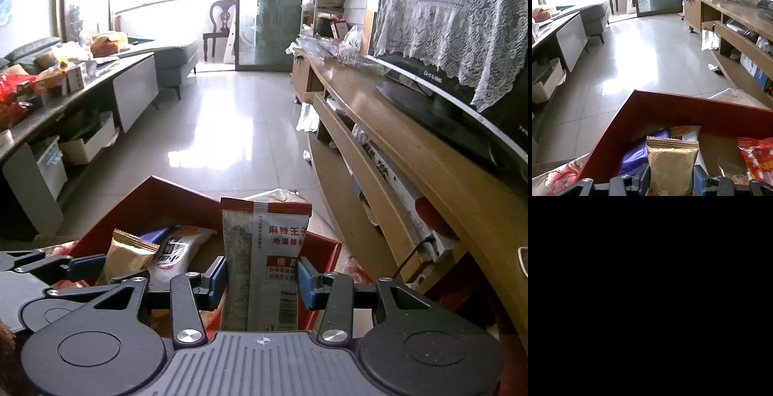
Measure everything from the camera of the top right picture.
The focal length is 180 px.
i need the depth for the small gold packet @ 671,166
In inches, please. 5.2 inches
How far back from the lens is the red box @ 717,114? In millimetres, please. 250 millimetres
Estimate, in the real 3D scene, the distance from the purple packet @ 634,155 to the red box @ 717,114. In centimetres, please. 13.5 centimetres
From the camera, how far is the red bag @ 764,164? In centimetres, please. 15.4 centimetres
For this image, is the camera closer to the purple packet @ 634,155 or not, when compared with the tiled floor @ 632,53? yes
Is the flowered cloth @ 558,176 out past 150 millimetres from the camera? yes
